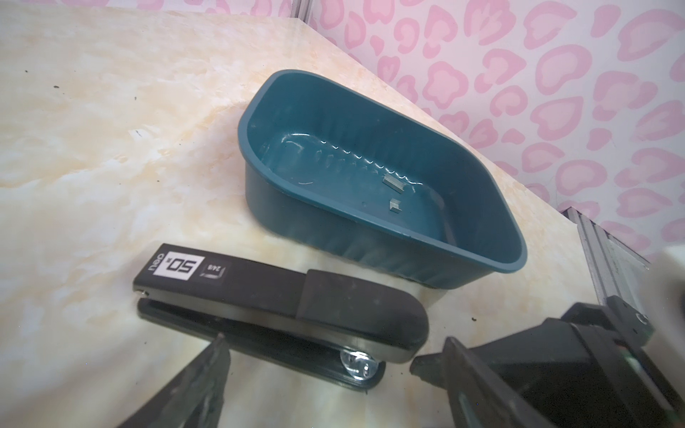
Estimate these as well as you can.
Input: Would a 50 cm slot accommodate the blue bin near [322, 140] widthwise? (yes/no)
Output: yes
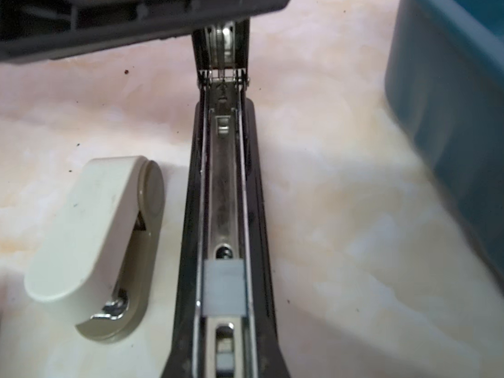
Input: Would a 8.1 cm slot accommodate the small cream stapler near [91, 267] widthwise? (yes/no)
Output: yes
